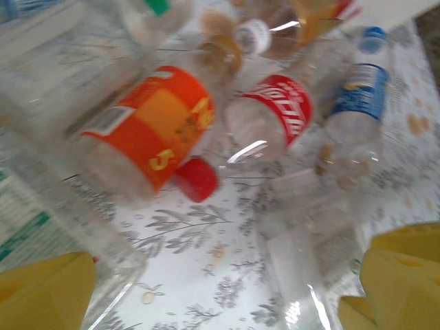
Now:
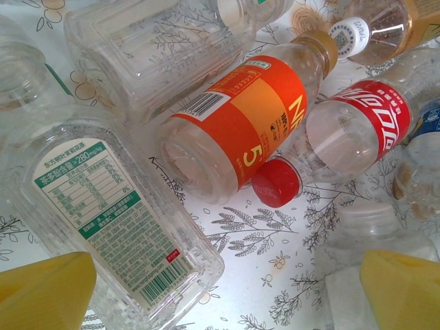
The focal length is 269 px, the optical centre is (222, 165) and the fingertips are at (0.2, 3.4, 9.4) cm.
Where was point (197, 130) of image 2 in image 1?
[104, 145]
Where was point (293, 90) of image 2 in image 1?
[196, 94]
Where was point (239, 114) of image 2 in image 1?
[143, 124]
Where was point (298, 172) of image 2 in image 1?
[216, 166]
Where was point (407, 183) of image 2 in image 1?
[327, 160]
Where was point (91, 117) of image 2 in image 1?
out of view
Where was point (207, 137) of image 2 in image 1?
[114, 149]
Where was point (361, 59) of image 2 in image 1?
[272, 55]
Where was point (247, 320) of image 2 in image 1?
[194, 309]
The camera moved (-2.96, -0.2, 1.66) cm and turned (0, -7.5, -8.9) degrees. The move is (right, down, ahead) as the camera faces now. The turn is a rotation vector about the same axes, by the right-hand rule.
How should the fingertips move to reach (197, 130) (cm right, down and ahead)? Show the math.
Match in image 1: (104, 145)
Lens distortion: small
Without the rotation = (104, 145) rotated by (0, 7.5, 8.9) degrees = (148, 131)
Disparity in x = 148 − 197 = -49 px
Pixels from centre = 148 − 222 = -74 px
Depth = (focal length × move right − pixels from centre × move ahead) ÷ disparity = (269 × (-2.96) − (-74) × 1.66) ÷ (-49) = (-796.24 − (-122.84)) ÷ (-49) = -673.4 ÷ (-49) = 13.7 cm
Right of the camera = (x − centre x) × depth ÷ focal length = (197 − 222) × 13.7 ÷ 269 = -1.3 cm
Down from the camera = (y − centre y) × depth ÷ focal length = (130 − 165) × 13.7 ÷ 269 = -1.8 cm
Offset = (right, down, depth) − fingertips = (-1.3, -1.8, 13.7) − (0.2, 3.4, 9.4) = (-1.5, -5.2, 4.3) cm
Between the fingers? no
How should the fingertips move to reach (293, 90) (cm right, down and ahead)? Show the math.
Match in image 1: (196, 94)
Lens distortion: small
Without the rotation = (196, 94) rotated by (0, 7.5, 8.9) degrees = (242, 94)
Disparity in x = 242 − 293 = -51 px
Pixels from centre = 242 − 222 = 20 px
Depth = (focal length × move right − pixels from centre × move ahead) ÷ disparity = (269 × (-2.96) − 20 × 1.66) ÷ (-51) = (-796.24 − 33.2) ÷ (-51) = -829.44 ÷ (-51) = 16.3 cm
Right of the camera = (x − centre x) × depth ÷ focal length = (293 − 222) × 16.3 ÷ 269 = 4.3 cm
Down from the camera = (y − centre y) × depth ÷ focal length = (90 − 165) × 16.3 ÷ 269 = -4.5 cm
Offset = (right, down, depth) − fingertips = (4.3, -4.5, 16.3) − (0.2, 3.4, 9.4) = (4.1, -7.9, 6.9) cm
Between the fingers? no
